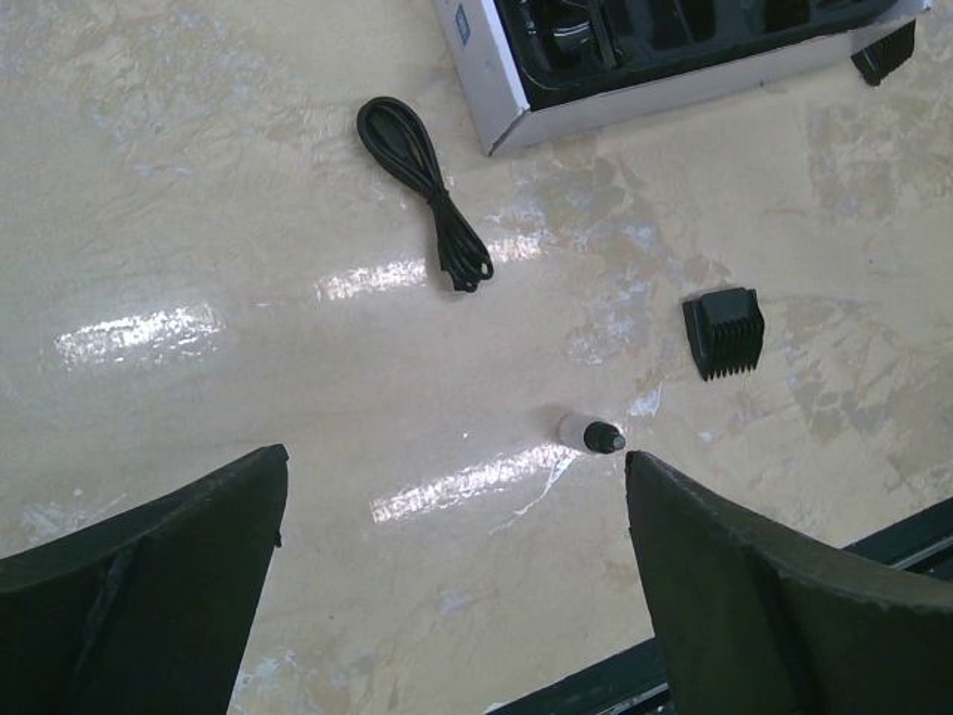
I need the square black comb guard at the white box at (x=508, y=125). Do I move it left or right in the picture? left
Does the square black comb guard need to move down or up in the image so that it reaches the white box at (x=508, y=125)? up
As the camera sees it, how much left or right, up or down, and forward or back does the white box at (x=508, y=125) need to travel to get to the black cap at (x=600, y=435)? Measure in cm. Positive means right and down and forward. +4.8, +15.4, +1.7
Would the fingertips end up short of the square black comb guard if the gripper moved forward exactly 28cm? Write 1 for yes and 0 for no. 0
